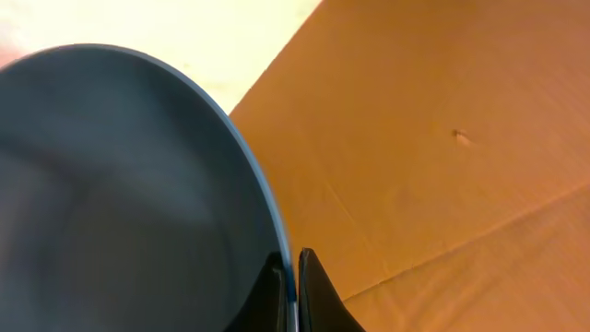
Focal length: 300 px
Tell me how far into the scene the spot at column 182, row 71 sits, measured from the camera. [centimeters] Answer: 44.2 cm
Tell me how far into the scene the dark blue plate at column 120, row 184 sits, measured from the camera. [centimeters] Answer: 16.3 cm
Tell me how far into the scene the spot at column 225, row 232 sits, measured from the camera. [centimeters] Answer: 14.6 cm
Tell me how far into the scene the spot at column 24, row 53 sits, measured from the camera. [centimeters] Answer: 30.6 cm
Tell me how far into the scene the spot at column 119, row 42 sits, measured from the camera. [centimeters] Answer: 35.4 cm
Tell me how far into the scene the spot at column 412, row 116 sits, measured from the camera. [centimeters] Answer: 39.9 cm
